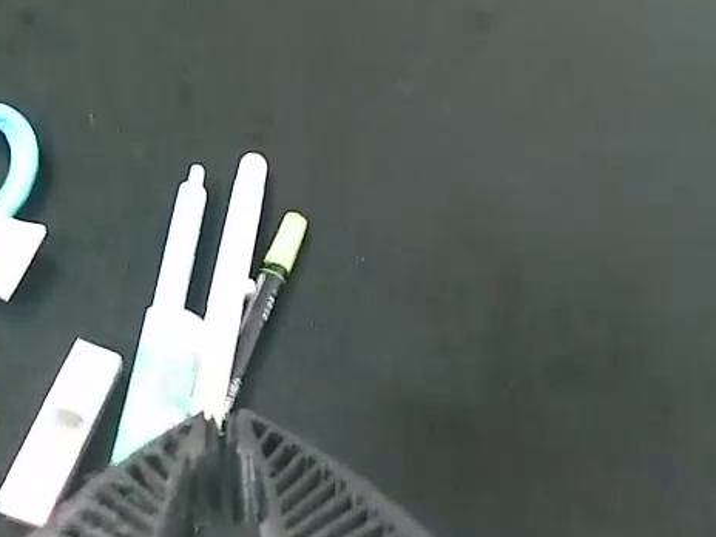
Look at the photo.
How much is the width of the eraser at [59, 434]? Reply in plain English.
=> 0.7 inches or so.
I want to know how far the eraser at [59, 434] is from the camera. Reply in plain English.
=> I'd estimate 8.9 inches.
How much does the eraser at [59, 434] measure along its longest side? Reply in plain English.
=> Looks like 2.4 inches.
